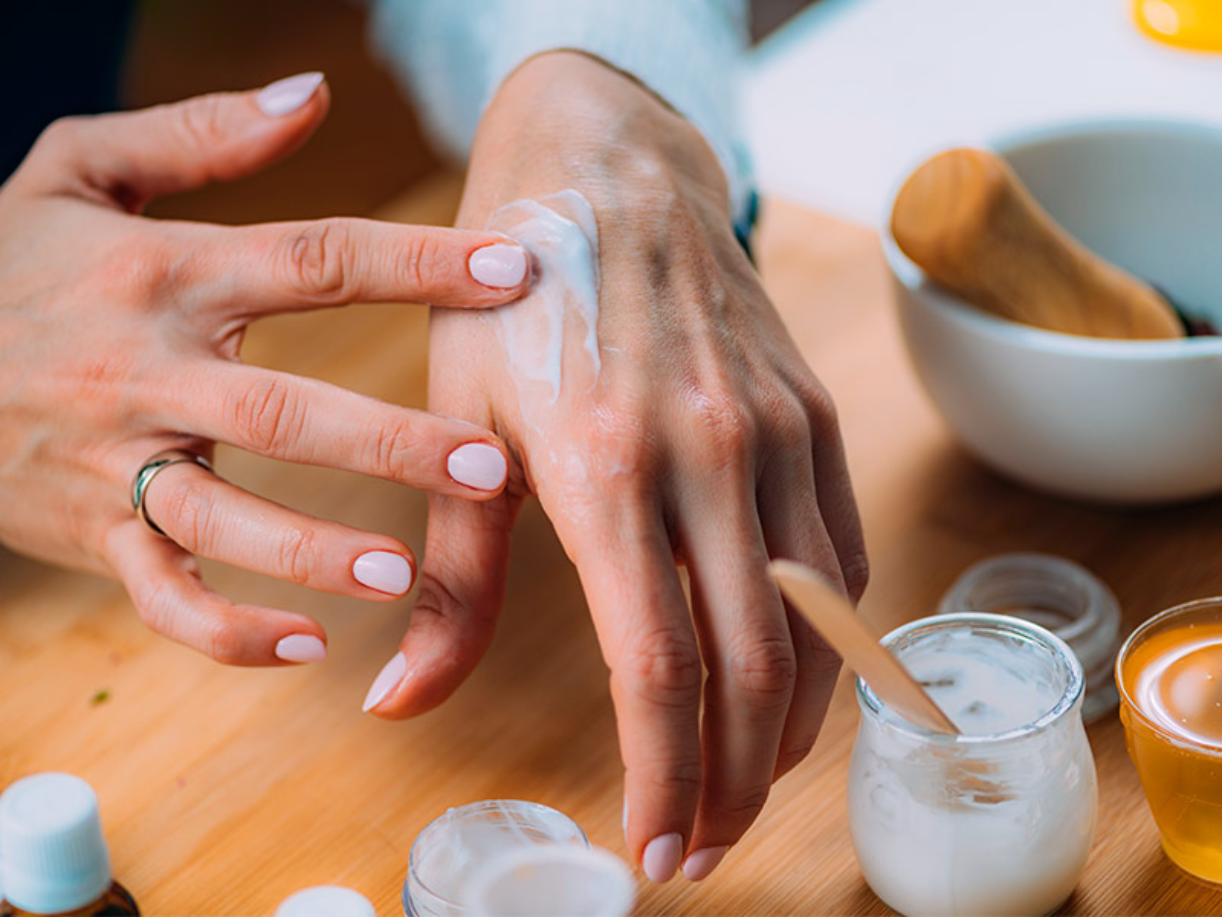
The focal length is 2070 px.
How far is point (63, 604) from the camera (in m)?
0.59
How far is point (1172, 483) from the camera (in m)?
0.56
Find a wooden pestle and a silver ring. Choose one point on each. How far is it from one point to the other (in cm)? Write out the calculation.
Wooden pestle: at (1016, 252), depth ≈ 57.0 cm
Silver ring: at (153, 473), depth ≈ 53.7 cm
Offset across the image ≈ 23.8 cm
Depth offset = 57.0 − 53.7 = 3.3 cm
Distance = √(offset across the image² + depth offset²) = √(23.8² + 3.3²) = 24.0 cm
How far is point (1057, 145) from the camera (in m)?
0.62
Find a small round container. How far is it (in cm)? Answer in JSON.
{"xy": [1051, 610], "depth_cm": 56.1}
